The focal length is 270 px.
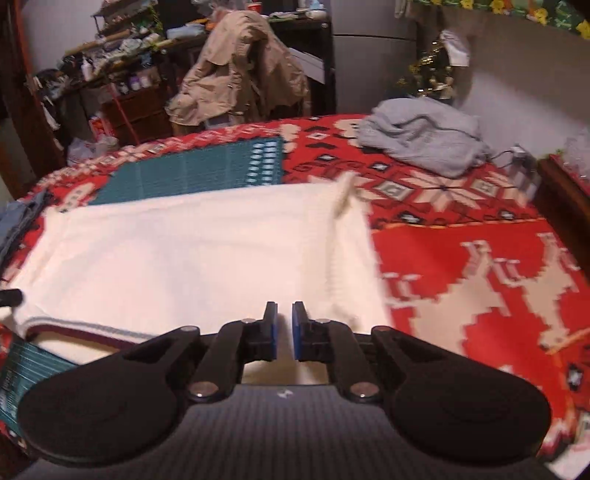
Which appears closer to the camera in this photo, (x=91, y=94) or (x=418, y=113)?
(x=418, y=113)

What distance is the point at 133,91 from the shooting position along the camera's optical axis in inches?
56.88

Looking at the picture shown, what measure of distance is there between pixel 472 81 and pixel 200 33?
1427 millimetres

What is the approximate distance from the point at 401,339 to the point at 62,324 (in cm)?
25.1

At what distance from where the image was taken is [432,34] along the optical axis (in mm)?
935

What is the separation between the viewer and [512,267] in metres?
0.179

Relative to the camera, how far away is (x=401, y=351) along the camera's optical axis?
0.071 metres

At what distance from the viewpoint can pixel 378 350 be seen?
0.258 feet

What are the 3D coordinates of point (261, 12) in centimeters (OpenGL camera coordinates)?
(-13.3, 133.7, -117.2)

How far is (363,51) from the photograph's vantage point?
1.187m

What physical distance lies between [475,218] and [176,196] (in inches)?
12.77

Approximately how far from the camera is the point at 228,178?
0.328m

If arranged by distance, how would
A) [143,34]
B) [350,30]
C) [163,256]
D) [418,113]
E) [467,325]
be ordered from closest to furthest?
[467,325] → [163,256] → [418,113] → [350,30] → [143,34]

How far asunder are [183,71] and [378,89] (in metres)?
1.272

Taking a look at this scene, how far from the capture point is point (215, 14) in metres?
1.125

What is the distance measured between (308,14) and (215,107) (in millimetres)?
864

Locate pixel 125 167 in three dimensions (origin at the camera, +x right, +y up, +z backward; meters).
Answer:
(-0.282, 0.134, -0.418)

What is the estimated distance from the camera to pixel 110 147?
64.26 inches

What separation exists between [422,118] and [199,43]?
150.4cm

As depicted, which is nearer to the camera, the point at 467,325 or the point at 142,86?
the point at 467,325

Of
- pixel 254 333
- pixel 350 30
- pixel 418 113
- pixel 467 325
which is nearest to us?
pixel 254 333

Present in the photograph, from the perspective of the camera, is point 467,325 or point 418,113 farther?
point 418,113

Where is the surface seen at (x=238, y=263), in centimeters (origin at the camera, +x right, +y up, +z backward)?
(-3.4, -1.6, -20.7)
